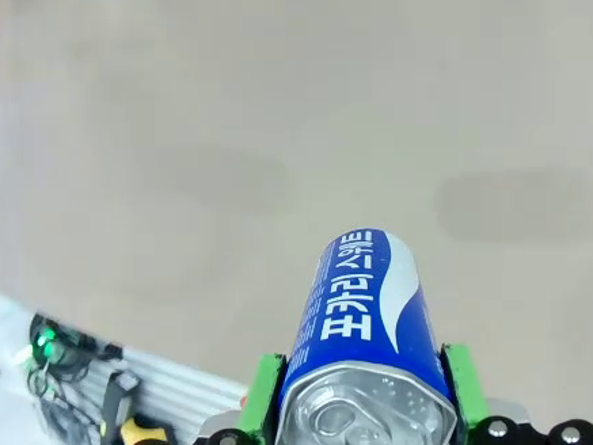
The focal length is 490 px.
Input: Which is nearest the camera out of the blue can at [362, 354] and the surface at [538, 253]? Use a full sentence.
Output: In the depth comparison of the blue can at [362, 354] and the surface at [538, 253], the closer one is the blue can at [362, 354].
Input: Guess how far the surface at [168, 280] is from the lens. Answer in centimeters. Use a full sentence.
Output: The surface at [168, 280] lies at roughly 51.3 centimeters from the camera.
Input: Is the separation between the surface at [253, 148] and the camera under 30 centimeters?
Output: No
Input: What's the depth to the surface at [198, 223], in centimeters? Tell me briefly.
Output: The surface at [198, 223] is at a depth of 47.2 centimeters.
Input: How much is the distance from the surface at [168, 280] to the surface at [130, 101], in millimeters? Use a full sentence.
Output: The Euclidean distance from the surface at [168, 280] to the surface at [130, 101] measures 191 millimeters.
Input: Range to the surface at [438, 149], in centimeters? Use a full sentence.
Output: Seen from the camera, the surface at [438, 149] lies at a depth of 35.5 centimeters.
